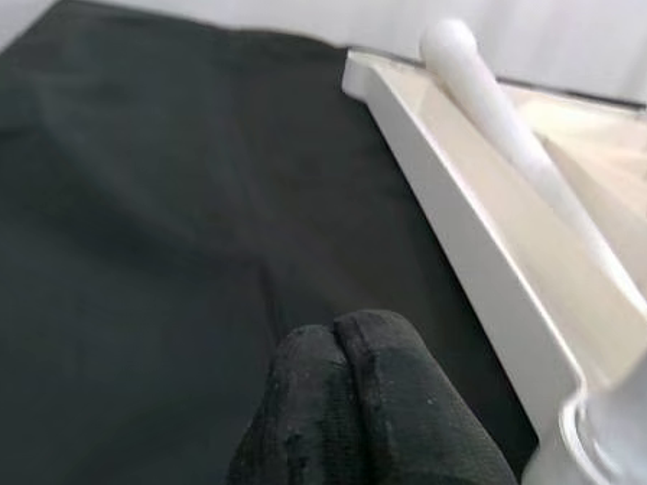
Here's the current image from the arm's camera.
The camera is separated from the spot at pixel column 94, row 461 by 18.3 cm.
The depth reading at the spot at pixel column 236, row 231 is 31.6 cm.
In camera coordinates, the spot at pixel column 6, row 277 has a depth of 24.5 cm.
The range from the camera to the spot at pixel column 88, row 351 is 22.0 cm.
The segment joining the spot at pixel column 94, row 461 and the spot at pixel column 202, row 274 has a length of 11.0 cm.
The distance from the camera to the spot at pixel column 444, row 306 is 29.0 cm.
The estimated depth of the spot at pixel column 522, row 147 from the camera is 39.1 cm.
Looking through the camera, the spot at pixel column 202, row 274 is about 27.6 cm away.
